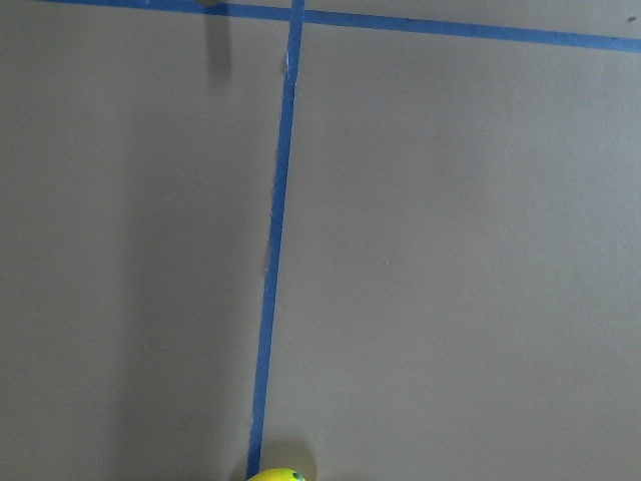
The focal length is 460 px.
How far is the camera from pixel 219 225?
0.364 m

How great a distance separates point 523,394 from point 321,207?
21.5cm

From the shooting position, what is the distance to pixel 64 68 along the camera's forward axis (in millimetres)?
365

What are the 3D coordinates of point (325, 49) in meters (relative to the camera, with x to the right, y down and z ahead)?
(0.003, -0.148, 0.361)

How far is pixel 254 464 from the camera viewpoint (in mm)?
365

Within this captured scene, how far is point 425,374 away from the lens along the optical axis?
0.363 meters

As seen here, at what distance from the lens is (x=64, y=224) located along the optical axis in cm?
36.6

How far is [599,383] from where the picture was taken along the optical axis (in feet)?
1.183

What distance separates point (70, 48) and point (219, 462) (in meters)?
0.347

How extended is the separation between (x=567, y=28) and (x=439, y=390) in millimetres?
299

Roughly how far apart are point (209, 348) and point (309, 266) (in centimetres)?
10.2

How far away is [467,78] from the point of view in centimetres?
36.0

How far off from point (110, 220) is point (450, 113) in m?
0.279

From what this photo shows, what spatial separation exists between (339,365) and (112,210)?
21.6 centimetres

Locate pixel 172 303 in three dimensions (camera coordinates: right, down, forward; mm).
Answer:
(-118, 51, 365)

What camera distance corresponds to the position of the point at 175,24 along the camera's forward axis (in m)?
0.363

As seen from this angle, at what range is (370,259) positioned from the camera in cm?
36.2

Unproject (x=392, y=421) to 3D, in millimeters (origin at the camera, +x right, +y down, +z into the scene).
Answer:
(55, 143, 363)
